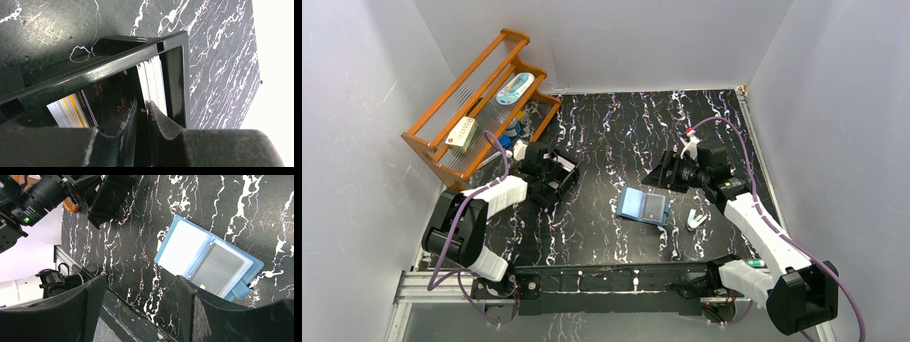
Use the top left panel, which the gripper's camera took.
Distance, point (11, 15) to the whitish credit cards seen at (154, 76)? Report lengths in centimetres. 11.7 cm
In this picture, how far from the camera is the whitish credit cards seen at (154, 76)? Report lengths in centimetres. 12.8 cm
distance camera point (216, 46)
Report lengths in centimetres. 33.4 cm
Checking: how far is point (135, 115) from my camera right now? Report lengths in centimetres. 12.7 cm
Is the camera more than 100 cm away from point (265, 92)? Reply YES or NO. NO
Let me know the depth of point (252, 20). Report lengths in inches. 17.4 in
